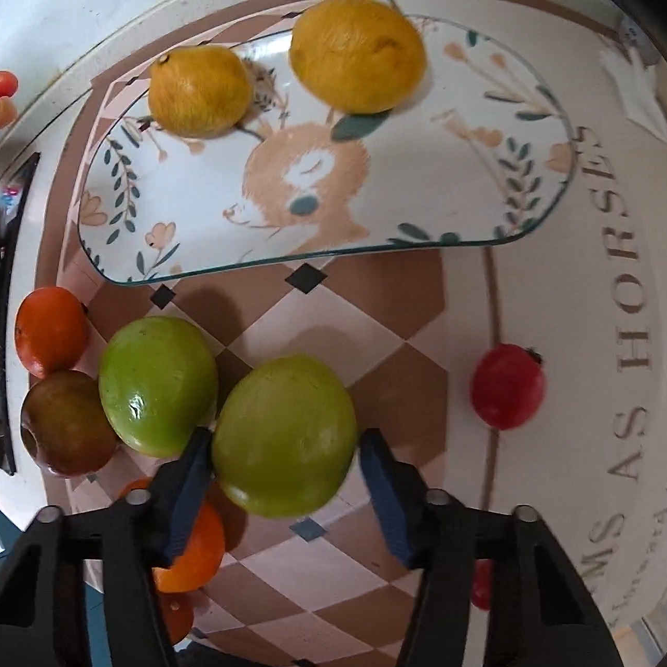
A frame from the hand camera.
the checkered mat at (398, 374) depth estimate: 12.9 centimetres
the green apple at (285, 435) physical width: 4.7 centimetres
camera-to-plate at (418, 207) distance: 11.5 centimetres
